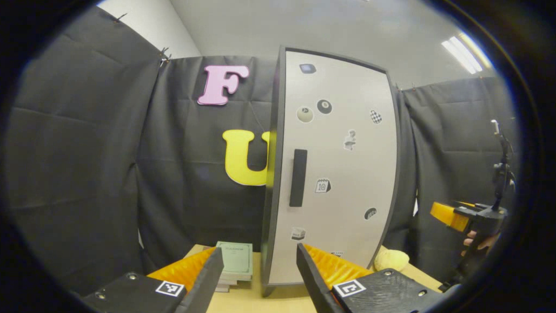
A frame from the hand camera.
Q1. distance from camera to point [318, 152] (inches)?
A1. 16.7 inches

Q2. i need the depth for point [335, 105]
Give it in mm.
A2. 439 millimeters

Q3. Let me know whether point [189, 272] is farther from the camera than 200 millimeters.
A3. no

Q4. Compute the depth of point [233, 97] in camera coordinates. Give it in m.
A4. 0.960 meters

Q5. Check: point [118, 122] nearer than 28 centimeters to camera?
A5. no

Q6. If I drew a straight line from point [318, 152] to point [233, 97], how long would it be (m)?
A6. 0.760 meters

